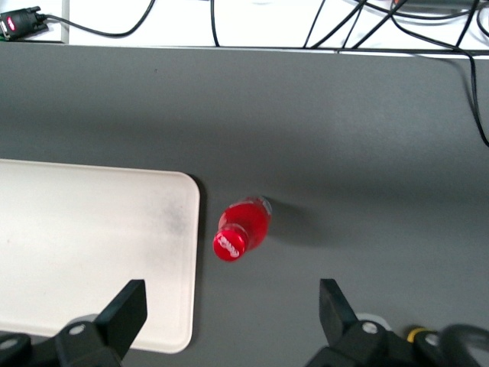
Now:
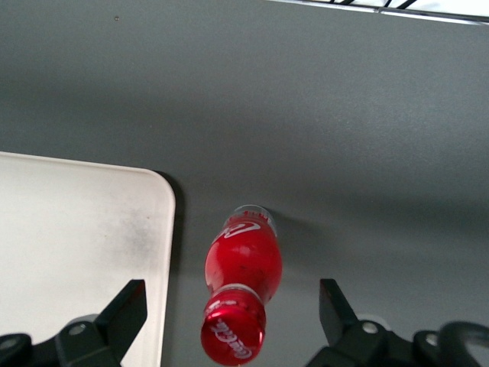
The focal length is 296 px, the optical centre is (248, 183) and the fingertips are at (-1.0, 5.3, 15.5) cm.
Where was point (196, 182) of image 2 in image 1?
[215, 180]
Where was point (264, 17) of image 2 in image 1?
[256, 62]
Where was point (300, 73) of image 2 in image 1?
[284, 99]
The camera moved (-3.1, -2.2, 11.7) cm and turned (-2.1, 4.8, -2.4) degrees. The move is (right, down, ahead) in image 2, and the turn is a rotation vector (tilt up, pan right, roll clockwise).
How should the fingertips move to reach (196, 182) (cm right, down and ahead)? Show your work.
In image 1: (215, 180)
Lens distortion: small
Without the rotation = (215, 180) rotated by (2.1, -4.8, 2.4) degrees = (190, 167)
Parallax in y = 167 - 182 = -15 px
Pixels from centre = 167 - 183 = -16 px
Depth = (focal length × move down - pixels from centre × move ahead) / parallax = (296 × (-2.2) - (-16) × 11.7) / (-15) = (-651.2 - (-187.2)) / (-15) = -464 / (-15) = 30.9 cm
Right of the camera = (x - centre x) × depth / focal length = (196 - 248) × 30.9 / 296 = -5.4 cm
Down from the camera = (y - centre y) × depth / focal length = (182 - 183) × 30.9 / 296 = -0.1 cm
From the fingertips = (right, down, depth) - fingertips = (-5.4, -0.1, 30.9) - (-1.0, 5.3, 15.5) = (-4.4, -5.4, 15.4) cm
If I closed now, would that point be between the fingertips? no
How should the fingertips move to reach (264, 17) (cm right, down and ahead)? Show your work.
In image 1: (256, 62)
Lens distortion: small
Without the rotation = (256, 62) rotated by (2.1, -4.8, 2.4) degrees = (236, 49)
Parallax in y = 49 - 17 = 32 px
Pixels from centre = 49 - 183 = -134 px
Depth = (focal length × move down - pixels from centre × move ahead) / parallax = (296 × (-2.2) - (-134) × 11.7) / 32 = (-651.2 - (-1567.8)) / 32 = 916.6 / 32 = 28.6 cm
Right of the camera ≈ 1.6 cm
Down from the camera ≈ -16.3 cm
From the fingertips = (right, down, depth) - fingertips = (1.6, -16.3, 28.6) - (-1.0, 5.3, 15.5) = (2.6, -21.6, 13.1) cm
If I closed now, would that point be between the fingertips? no
